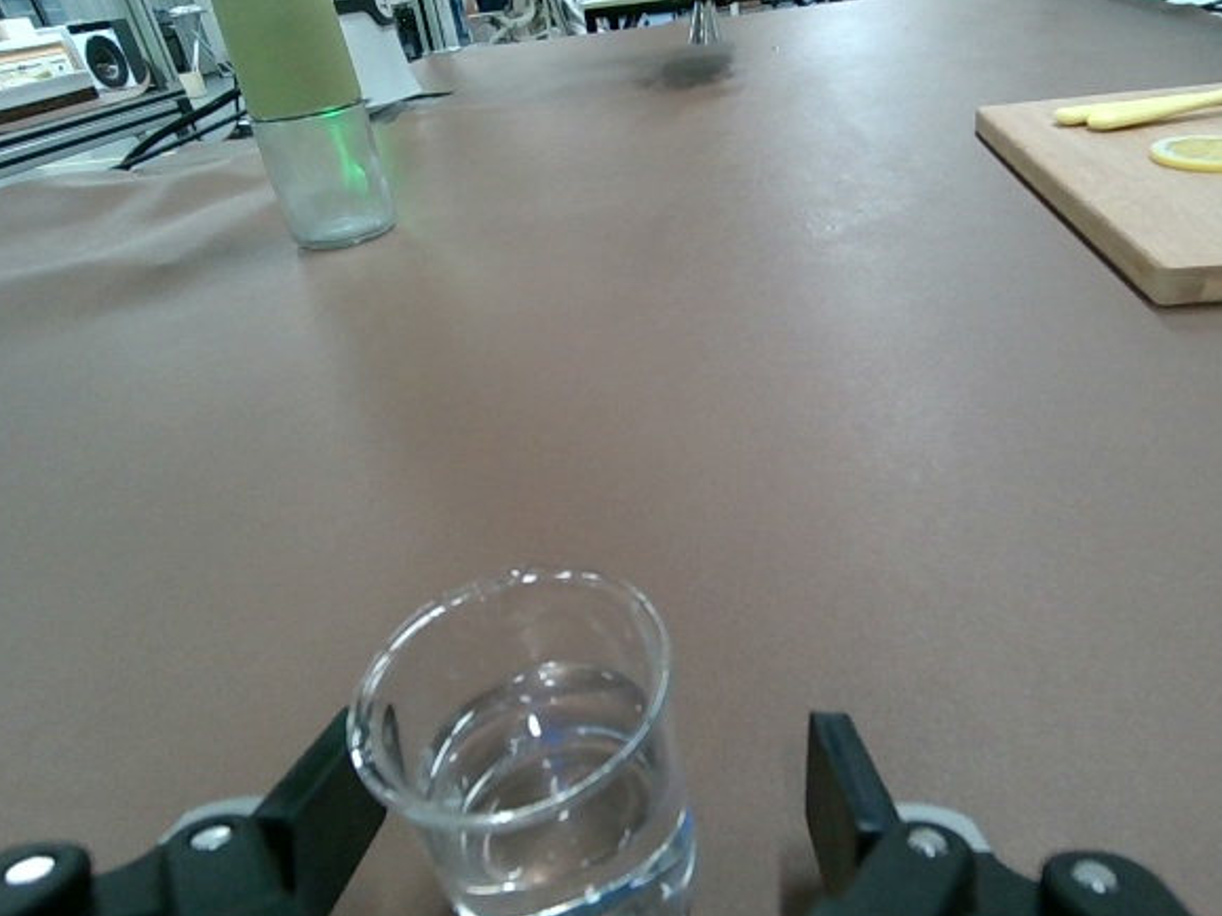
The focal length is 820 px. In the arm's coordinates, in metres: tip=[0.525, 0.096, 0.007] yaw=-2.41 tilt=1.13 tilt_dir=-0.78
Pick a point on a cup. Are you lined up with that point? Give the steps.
Cup: at (509, 718)
Spot straight below the gripper: (603, 736)
Offset right in the image ≈ -0.012 m
Offset up in the image ≈ -0.012 m (measured in the arm's xy plane; from this camera angle, the point appears above the landing spot)
Image right, in the arm's axes = (cos(yaw), sin(yaw)) = (cos(-2.41), sin(-2.41)) = (-0.744, -0.668)
Image up, in the arm's axes = (-sin(yaw), cos(yaw)) = (0.668, -0.744)
Move = offset right * image right + offset up * image up = -0.012 * (-0.744, -0.668) + (-0.012) * (0.668, -0.744) = (0.001, 0.017) m
New position = tip + move = (0.525, 0.096) + (0.001, 0.017) = (0.526, 0.113) m
Distance to move = sqrt(0.001^2 + 0.017^2) = 0.017 m
Lined up (within 0.02 m)? 0.017 < 0.02, so yes
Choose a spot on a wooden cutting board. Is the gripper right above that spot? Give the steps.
Wooden cutting board: at (1193, 239)
Spot straight below the gripper: (603, 736)
Offset right in the image ≈ 0.242 m
Offset up in the image ≈ 0.220 m
Image right, in the arm's axes = (cos(yaw), sin(yaw)) = (cos(-2.41), sin(-2.41)) = (-0.744, -0.668)
Image up, in the arm's axes = (-sin(yaw), cos(yaw)) = (0.668, -0.744)
Move = offset right * image right + offset up * image up = 0.242 * (-0.744, -0.668) + 0.220 * (0.668, -0.744) = (-0.033, -0.325) m
New position = tip + move = (0.525, 0.096) + (-0.033, -0.325) = (0.492, -0.229) m
Distance to move = sqrt((-0.033)^2 + (-0.325)^2) = 0.327 m
Lined up (within 0.02 m)? 0.327 >= 0.02, so no
